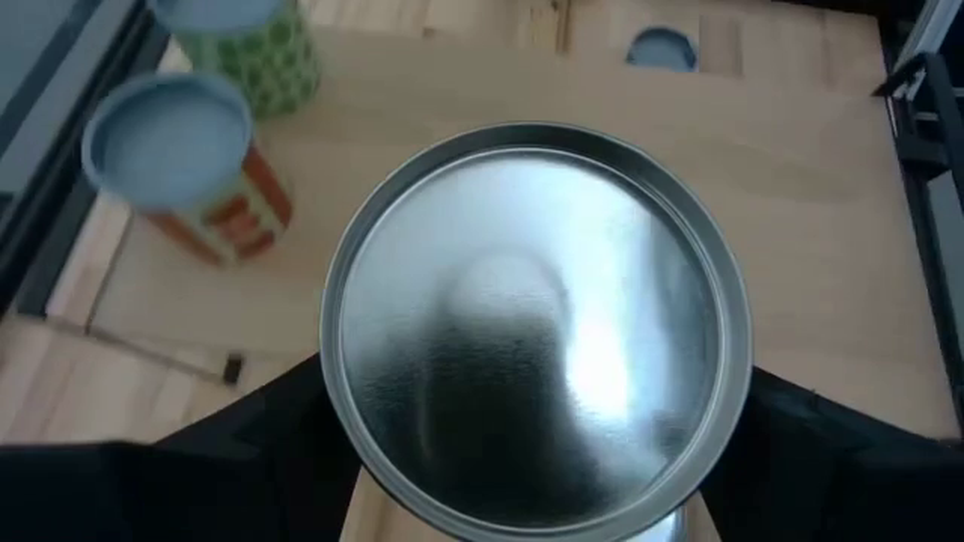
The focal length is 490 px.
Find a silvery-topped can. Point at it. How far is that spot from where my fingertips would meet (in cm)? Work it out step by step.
Where the fingertips would meet: pixel (530, 360), depth ≈ 11.0 cm
Silvery-topped can: pixel (536, 325), depth ≈ 7.8 cm
Ahead = object depth - fingertip depth = 7.8 - 11.0 = -3.2 cm
Right of the fingertips ≈ -0.2 cm
Down from the fingertips ≈ -1.1 cm
Distance = sqrt(ahead^2 + right^2 + down^2) = sqrt((-3.2)^2 + (-0.2)^2 + (-1.1)^2) = 3.4 cm
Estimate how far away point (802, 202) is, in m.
0.264
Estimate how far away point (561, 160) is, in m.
0.085
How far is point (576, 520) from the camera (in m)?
0.069
